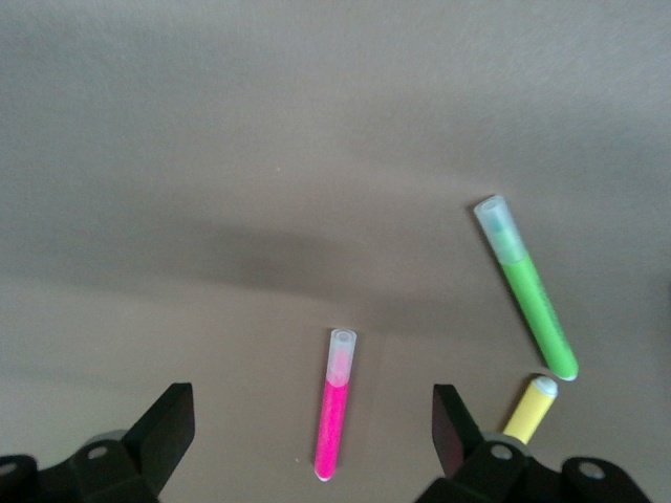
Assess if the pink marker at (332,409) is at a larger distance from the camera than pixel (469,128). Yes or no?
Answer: yes
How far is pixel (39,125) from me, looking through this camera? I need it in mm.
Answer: 207 mm
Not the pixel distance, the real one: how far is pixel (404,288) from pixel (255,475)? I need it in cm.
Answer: 20.4 cm
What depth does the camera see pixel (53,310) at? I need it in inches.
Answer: 10.1 in
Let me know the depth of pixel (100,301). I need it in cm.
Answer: 25.3 cm
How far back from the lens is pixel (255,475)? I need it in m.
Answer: 0.322 m
